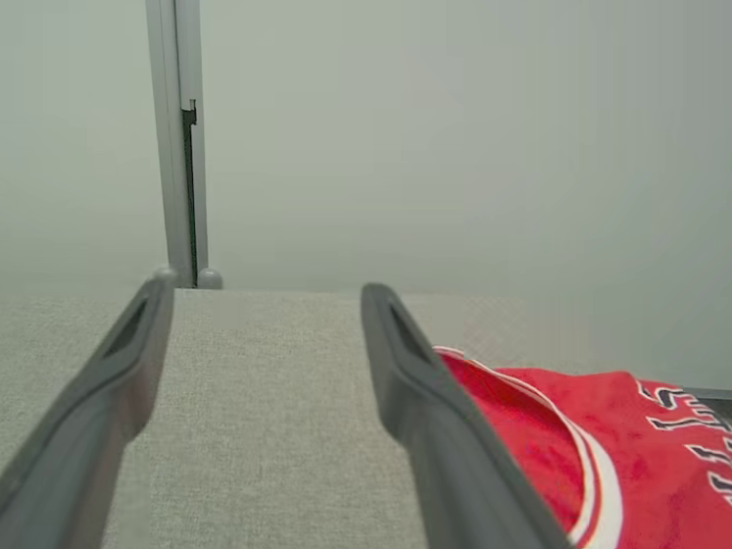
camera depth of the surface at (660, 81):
674mm
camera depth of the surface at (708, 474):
283mm
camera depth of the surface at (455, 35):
619mm
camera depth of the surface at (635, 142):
708mm
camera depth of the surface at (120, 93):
592mm
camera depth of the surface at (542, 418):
301mm
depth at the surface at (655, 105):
688mm
